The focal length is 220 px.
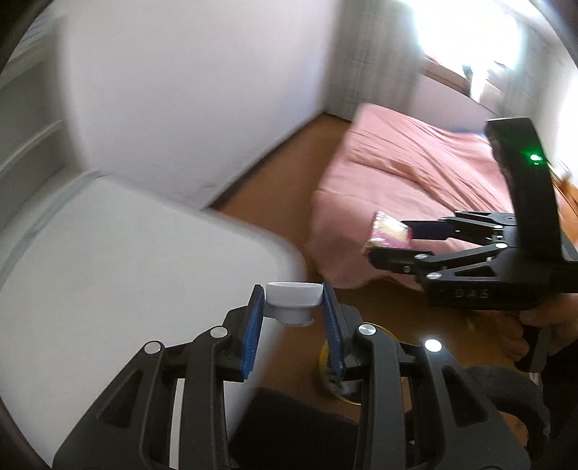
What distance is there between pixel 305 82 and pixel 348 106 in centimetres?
88.7

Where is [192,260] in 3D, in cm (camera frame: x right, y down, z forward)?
(-8.5, 2.3, 18.3)

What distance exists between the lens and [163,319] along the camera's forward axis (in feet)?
0.47

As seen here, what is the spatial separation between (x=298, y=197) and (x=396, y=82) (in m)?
1.80

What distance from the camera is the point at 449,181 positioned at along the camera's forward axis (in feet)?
3.02

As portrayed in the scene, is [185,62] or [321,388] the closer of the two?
[185,62]

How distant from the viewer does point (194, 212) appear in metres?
0.22

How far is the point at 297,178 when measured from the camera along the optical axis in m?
1.43

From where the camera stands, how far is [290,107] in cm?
145.2

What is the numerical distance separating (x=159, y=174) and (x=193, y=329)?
72.0 centimetres

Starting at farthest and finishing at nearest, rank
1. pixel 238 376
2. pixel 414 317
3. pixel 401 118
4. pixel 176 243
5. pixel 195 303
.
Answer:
1. pixel 401 118
2. pixel 414 317
3. pixel 176 243
4. pixel 195 303
5. pixel 238 376

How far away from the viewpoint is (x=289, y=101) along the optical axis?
1378 millimetres

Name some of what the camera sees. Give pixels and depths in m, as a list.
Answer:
- small white bottle cap [293,295]: 0.113 m
- box [388,233]: 0.179 m
- white desk [126,271]: 0.164 m
- pink cover [415,181]: 0.837 m

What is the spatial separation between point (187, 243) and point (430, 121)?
2667 millimetres

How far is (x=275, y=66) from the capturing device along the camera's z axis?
1.01 meters

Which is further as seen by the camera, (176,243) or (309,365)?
(309,365)

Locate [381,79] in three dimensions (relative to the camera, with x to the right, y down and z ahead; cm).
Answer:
(97.1, -162.5, 176.9)

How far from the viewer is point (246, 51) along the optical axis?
0.75 metres
